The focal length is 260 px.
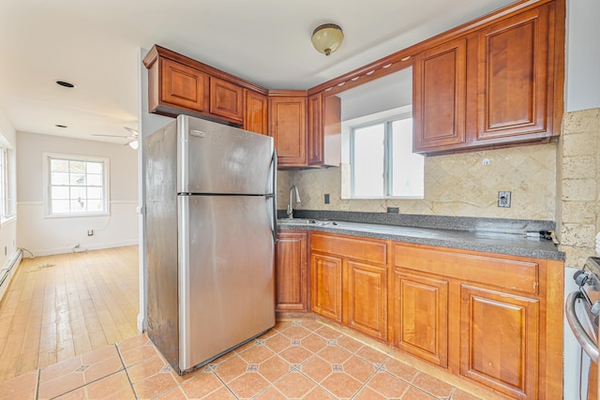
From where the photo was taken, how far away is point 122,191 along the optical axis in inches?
234

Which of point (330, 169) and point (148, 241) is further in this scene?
point (330, 169)

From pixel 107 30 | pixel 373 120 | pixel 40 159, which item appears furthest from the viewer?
pixel 40 159

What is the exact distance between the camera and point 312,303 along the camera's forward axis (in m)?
2.33

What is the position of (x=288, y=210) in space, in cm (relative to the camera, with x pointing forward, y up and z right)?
(317, -13, -14)

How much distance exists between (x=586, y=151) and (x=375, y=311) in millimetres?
1482

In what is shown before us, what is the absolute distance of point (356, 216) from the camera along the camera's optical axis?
270 cm

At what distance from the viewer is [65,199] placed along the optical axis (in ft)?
17.4

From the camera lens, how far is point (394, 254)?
179cm

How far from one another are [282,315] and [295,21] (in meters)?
2.38

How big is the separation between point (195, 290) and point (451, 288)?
1583 mm

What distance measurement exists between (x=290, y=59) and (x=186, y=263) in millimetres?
1864

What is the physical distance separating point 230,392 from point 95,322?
1705 mm

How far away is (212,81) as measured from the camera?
2.33 m

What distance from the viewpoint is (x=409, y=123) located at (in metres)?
2.58

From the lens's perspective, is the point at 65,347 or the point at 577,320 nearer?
the point at 577,320

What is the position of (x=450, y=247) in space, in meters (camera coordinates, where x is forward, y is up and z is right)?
(1.55, -0.28, 0.90)

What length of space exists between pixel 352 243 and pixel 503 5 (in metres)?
1.83

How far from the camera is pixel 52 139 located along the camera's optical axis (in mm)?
5102

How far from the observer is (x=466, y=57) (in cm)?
175

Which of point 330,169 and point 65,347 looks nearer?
point 65,347

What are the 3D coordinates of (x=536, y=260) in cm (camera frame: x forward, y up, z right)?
(129, -30, 118)

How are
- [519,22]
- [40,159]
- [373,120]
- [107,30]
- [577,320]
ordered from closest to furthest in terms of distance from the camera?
[577,320] → [519,22] → [107,30] → [373,120] → [40,159]
